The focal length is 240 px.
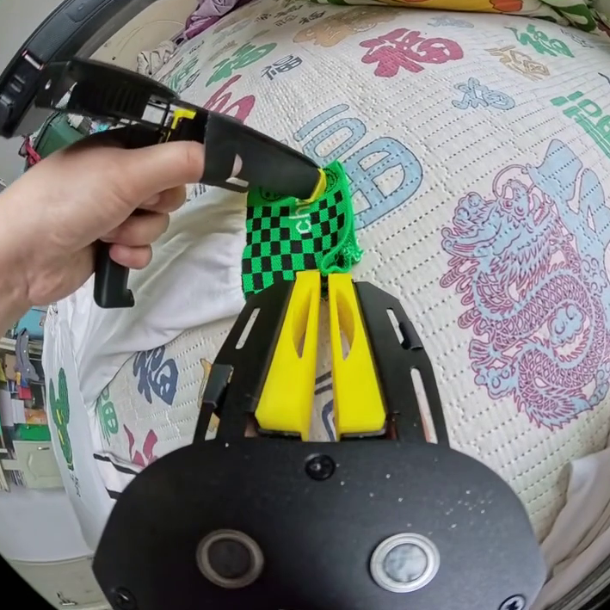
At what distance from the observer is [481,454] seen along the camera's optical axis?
0.479 feet

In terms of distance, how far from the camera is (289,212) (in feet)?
0.788

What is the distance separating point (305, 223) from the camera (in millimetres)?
236

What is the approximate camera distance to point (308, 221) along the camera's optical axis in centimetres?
23.5

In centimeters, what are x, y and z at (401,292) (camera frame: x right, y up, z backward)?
(8.6, 1.1, -20.3)

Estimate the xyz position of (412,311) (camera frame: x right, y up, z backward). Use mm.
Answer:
(93, -7, -195)

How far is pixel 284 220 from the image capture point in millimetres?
240

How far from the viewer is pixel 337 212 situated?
0.731ft

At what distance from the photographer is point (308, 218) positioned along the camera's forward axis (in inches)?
9.27

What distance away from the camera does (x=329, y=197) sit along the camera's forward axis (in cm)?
22.8

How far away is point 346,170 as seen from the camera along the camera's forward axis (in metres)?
0.241
